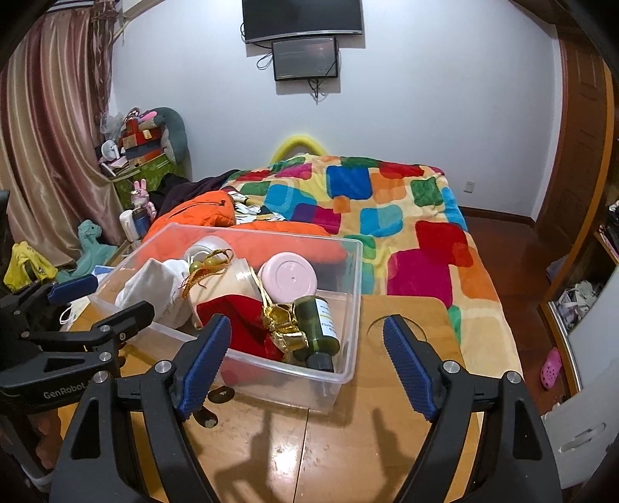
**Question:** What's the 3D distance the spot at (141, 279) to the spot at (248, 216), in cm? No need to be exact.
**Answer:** 38 cm

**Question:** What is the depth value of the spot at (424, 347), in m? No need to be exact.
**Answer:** 0.08 m

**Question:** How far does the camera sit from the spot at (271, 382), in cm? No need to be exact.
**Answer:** 15 cm

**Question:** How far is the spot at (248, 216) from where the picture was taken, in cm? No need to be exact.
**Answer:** 54 cm

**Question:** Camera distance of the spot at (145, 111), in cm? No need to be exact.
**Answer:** 136 cm

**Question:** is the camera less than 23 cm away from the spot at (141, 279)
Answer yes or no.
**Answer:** Yes

